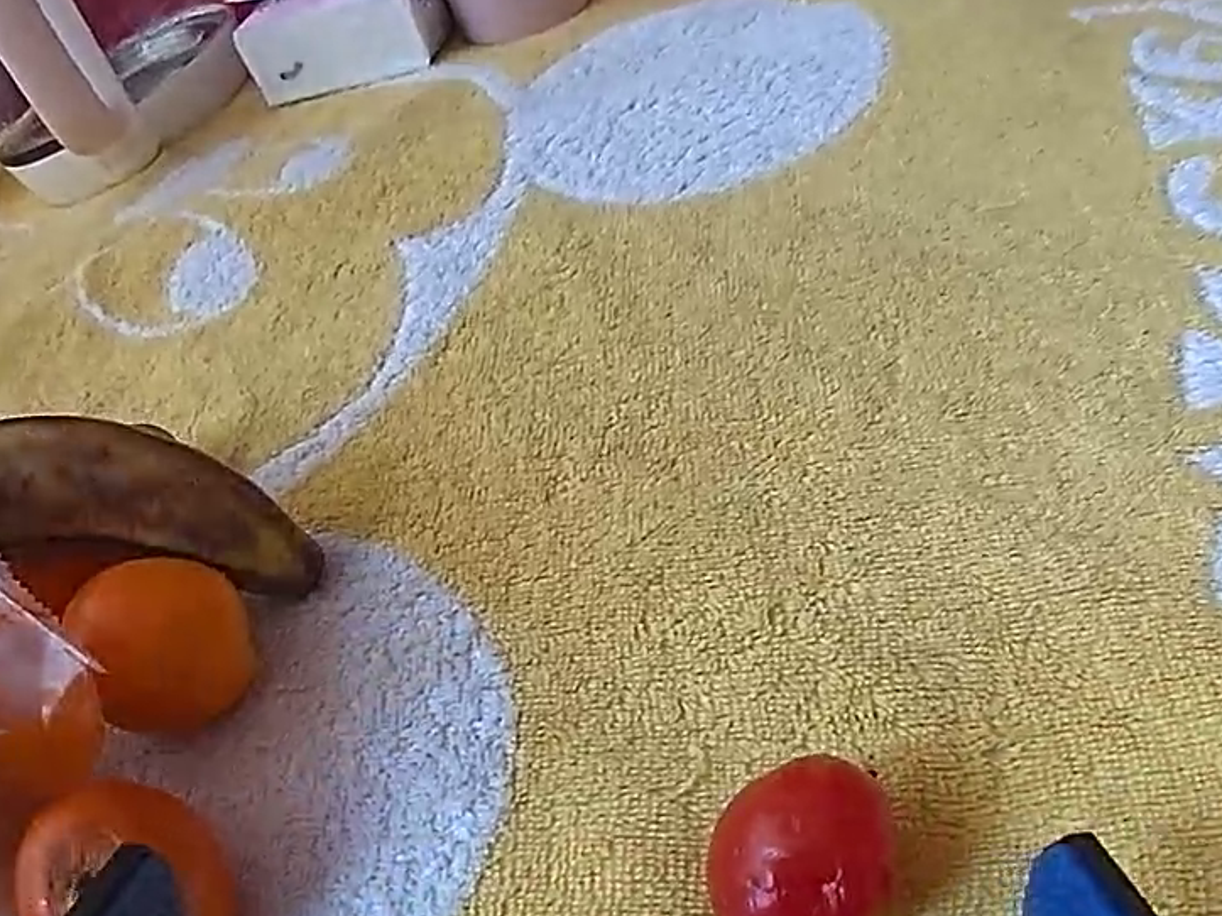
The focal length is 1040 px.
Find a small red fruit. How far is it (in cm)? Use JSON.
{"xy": [801, 844], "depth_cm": 13.2}
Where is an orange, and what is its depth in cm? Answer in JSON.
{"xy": [164, 631], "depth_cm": 19.1}
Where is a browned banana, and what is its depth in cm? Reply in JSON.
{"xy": [32, 479], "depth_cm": 19.3}
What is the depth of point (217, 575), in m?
0.205
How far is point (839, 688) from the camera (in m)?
0.170
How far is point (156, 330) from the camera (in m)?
0.333
